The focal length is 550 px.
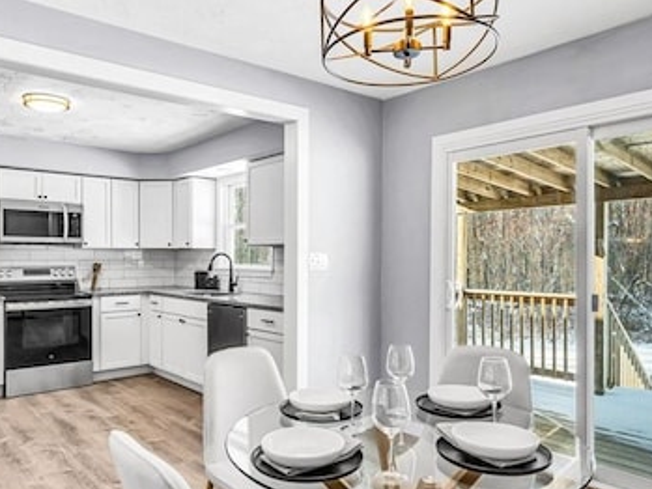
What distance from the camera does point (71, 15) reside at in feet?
8.86

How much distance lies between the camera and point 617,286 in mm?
3080

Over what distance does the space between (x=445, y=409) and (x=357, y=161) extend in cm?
239

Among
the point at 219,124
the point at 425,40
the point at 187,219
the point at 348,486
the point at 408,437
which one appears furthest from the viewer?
the point at 187,219

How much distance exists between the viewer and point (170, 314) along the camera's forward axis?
537 centimetres

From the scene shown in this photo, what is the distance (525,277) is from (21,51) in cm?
300

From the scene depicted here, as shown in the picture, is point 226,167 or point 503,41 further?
point 226,167

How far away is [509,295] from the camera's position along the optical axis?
3.53 m

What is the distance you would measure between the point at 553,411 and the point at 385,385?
2110 mm

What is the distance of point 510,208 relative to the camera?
11.6ft

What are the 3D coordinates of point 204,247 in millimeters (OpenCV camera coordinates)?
(-1311, 31, 5902)

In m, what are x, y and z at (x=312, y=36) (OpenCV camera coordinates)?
(-0.08, -1.14, 3.05)

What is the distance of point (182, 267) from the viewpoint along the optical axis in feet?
21.2

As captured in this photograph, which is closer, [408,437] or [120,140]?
[408,437]

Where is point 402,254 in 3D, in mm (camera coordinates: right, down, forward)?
(549, 75, 4039)

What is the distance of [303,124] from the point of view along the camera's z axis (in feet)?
12.1

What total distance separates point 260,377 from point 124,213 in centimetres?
406

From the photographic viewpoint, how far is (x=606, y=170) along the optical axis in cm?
313

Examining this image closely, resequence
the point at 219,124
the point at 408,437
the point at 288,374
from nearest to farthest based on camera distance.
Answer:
the point at 408,437 → the point at 288,374 → the point at 219,124

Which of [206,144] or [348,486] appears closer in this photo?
[348,486]

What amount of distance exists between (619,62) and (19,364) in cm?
511

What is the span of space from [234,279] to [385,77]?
279 cm

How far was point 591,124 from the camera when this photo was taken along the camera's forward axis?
10.1 feet
